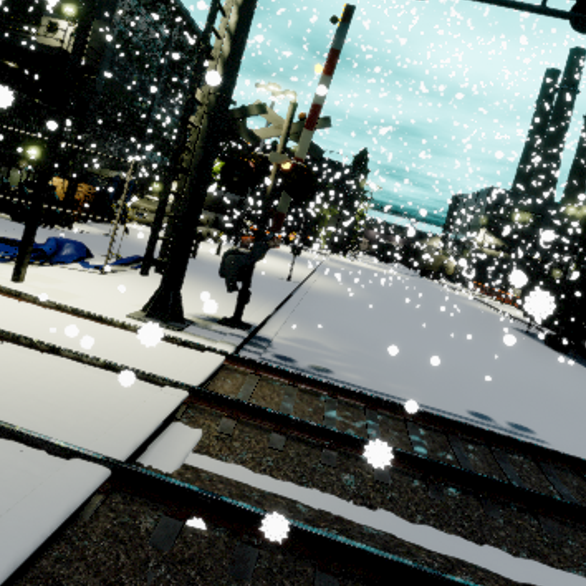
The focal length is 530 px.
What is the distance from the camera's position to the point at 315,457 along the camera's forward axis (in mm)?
6802

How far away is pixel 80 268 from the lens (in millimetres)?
13687

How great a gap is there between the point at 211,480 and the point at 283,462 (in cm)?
113

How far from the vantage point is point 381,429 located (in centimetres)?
850

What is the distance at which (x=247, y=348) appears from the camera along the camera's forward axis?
11121 millimetres

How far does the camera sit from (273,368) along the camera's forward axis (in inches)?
362

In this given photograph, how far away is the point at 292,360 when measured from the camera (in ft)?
37.8

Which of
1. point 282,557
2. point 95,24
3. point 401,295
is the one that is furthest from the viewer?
point 401,295

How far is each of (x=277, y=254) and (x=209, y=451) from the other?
112 feet

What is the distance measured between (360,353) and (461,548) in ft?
27.0

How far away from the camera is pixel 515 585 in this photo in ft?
17.9

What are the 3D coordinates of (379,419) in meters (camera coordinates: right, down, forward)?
(1.40, 1.98, 8.91)

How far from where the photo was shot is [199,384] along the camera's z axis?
25.4 ft

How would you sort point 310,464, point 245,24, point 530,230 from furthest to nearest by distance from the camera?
1. point 530,230
2. point 245,24
3. point 310,464

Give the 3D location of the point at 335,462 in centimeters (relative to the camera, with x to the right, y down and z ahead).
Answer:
(51, 201, 676)

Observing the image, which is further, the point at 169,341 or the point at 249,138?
the point at 249,138

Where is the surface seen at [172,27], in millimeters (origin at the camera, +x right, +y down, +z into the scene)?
(-8179, -18095, 33881)

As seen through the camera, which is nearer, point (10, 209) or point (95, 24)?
point (10, 209)

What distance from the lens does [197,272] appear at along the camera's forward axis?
61.9 ft

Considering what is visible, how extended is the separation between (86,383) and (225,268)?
17.1ft

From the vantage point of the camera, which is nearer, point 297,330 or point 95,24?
point 297,330

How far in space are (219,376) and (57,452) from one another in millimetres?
4028

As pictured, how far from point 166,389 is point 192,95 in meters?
5.69
